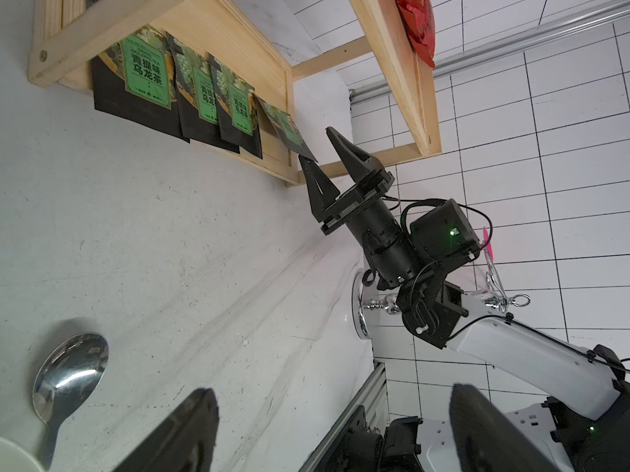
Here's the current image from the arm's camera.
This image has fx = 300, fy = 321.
### What's the approach distance from the fingertips to the metal spoon at pixel (71, 370), in inches?
Approximately 2.6 inches.

### Left or right: where is the metal spoon at pixel (71, 370) relative to the jaws?
Pretty sure it's left.

